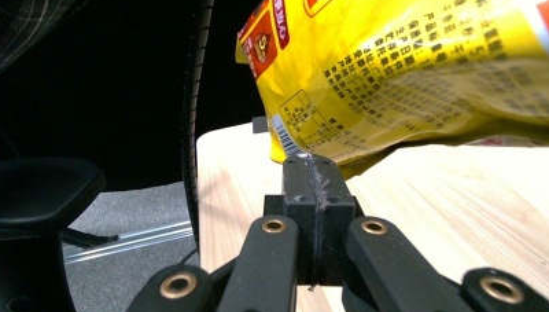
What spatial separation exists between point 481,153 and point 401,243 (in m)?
0.29

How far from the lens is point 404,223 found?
9.12 inches

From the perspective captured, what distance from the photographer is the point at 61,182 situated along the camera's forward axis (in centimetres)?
26.4

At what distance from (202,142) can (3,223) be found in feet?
0.69

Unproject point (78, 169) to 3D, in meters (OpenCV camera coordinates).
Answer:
(-0.184, 0.013, 0.280)

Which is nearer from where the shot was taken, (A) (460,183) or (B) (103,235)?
(A) (460,183)

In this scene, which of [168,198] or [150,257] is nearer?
[150,257]

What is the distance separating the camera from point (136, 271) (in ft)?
3.39

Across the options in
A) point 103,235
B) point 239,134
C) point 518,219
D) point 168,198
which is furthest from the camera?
point 168,198

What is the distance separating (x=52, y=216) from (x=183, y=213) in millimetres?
1063

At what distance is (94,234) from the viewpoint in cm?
121.3

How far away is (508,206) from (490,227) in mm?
31

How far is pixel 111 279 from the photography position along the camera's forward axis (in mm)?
1013

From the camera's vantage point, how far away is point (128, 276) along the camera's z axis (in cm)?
101.6

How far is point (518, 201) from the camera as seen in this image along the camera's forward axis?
23.6 cm

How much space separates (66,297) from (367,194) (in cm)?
35.4

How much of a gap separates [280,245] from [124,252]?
4.052 feet

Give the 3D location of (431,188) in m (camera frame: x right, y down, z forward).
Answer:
(0.138, 0.029, 0.260)

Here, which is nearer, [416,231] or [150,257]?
[416,231]

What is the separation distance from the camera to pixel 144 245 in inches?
44.52

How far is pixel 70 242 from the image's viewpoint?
115.5 cm

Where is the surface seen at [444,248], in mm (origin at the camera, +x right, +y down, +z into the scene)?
(120, 65, 208)

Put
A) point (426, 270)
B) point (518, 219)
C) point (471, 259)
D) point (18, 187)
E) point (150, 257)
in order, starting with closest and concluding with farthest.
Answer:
point (426, 270)
point (471, 259)
point (518, 219)
point (18, 187)
point (150, 257)
